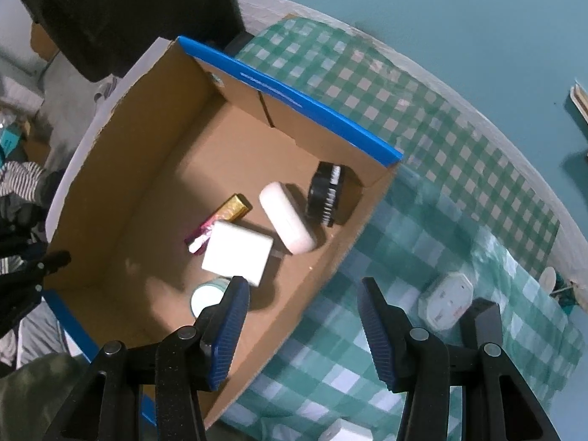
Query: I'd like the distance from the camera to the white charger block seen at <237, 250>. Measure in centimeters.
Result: Roughly 23.8 cm.
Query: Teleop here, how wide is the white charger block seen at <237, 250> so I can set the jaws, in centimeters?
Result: Roughly 5.8 cm.
